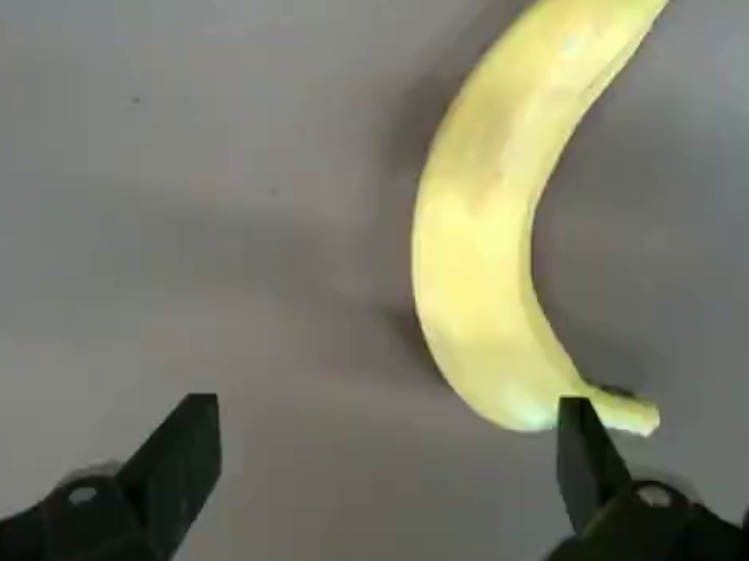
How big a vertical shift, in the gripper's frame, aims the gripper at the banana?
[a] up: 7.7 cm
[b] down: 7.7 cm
a
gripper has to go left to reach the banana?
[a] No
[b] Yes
a
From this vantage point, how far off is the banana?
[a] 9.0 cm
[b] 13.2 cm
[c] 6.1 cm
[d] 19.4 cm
d
